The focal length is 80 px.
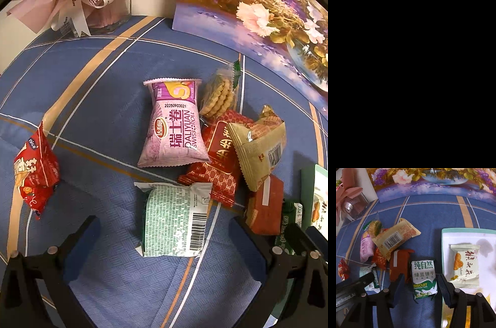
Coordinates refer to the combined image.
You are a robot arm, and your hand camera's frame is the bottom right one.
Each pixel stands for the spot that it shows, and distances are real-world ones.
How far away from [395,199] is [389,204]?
42 mm

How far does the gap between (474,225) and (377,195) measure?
421 mm

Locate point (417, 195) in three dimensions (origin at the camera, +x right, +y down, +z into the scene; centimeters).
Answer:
(0.2, -22.1, 28.1)

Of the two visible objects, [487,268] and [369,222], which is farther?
[369,222]

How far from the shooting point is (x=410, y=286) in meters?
0.150

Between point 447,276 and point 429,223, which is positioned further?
point 429,223

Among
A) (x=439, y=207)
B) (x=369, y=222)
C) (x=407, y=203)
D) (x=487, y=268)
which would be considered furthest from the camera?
(x=407, y=203)

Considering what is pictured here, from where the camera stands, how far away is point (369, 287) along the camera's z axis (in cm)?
14.6

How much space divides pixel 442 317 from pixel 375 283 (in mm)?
160

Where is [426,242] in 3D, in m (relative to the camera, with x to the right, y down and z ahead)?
(0.023, -0.013, 0.182)

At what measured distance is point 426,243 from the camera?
0.595ft

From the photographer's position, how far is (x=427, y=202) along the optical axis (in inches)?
9.69

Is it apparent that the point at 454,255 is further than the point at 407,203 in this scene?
No

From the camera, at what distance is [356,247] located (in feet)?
0.810

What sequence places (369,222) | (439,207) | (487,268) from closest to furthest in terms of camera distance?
1. (487,268)
2. (369,222)
3. (439,207)

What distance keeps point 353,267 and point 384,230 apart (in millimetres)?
179

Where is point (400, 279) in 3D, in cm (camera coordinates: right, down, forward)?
(-2.0, 3.8, 9.3)

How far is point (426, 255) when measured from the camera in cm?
17.0

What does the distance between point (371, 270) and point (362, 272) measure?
3.3 centimetres

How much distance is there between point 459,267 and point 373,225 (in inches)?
8.49

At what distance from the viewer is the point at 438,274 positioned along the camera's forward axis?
0.485ft

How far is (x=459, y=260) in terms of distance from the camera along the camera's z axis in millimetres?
127

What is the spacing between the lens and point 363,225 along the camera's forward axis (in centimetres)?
29.3
